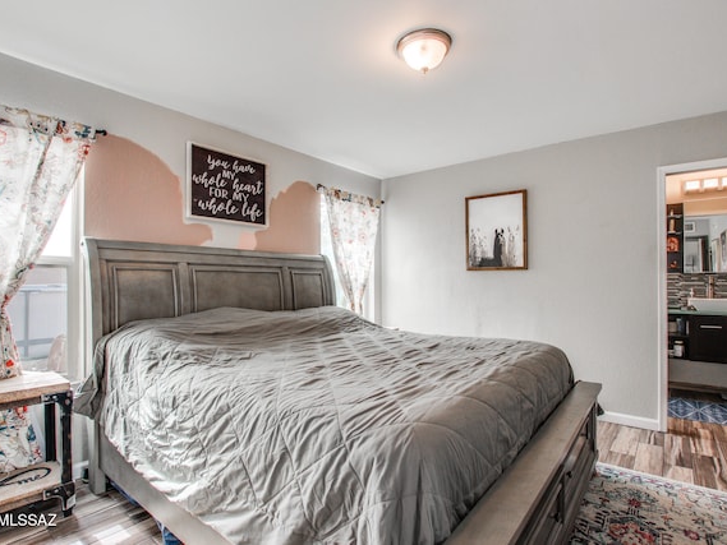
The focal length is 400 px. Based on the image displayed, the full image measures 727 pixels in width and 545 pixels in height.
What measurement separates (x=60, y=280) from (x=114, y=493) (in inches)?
50.4

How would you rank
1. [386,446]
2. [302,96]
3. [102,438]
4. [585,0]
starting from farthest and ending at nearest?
[302,96], [102,438], [585,0], [386,446]

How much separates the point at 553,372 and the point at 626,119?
228cm

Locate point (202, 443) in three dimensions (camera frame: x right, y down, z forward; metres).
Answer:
(-0.59, 0.63, 1.46)

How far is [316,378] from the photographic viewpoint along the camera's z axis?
1.60m

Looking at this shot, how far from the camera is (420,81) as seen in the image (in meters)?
2.55

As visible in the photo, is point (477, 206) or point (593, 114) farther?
point (477, 206)

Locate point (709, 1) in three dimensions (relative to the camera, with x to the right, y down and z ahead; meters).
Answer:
(1.53, -1.20, 1.83)

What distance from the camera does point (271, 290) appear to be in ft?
10.6

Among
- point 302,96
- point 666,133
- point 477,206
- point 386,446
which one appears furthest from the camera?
point 477,206

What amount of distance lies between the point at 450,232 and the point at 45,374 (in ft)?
11.9

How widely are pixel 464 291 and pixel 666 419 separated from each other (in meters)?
1.94

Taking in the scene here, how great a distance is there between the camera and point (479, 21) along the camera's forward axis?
6.39ft

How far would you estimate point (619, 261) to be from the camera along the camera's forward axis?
3450 millimetres

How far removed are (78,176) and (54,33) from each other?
76 cm

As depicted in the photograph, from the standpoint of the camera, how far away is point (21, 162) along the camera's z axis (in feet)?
7.06

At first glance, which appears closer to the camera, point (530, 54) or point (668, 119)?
point (530, 54)

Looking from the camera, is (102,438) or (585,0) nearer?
(585,0)

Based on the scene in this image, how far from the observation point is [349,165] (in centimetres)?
439

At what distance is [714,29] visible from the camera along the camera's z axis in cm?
204

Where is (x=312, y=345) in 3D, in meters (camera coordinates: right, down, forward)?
(-0.31, 0.43, 2.40)

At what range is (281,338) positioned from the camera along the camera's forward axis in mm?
2512

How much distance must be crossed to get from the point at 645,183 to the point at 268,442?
3571mm
